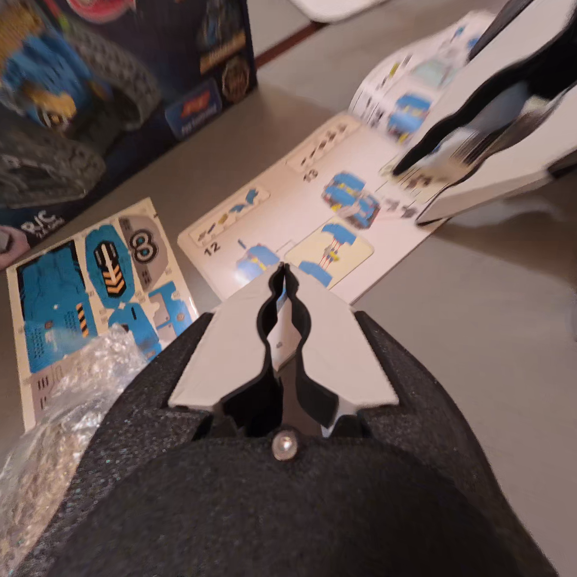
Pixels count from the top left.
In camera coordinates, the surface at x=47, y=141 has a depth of 162mm.
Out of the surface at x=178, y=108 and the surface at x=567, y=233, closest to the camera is the surface at x=567, y=233.
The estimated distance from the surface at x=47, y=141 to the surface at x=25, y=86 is 31mm.
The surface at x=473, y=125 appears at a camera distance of 163mm.
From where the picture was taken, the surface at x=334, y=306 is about 98mm away.
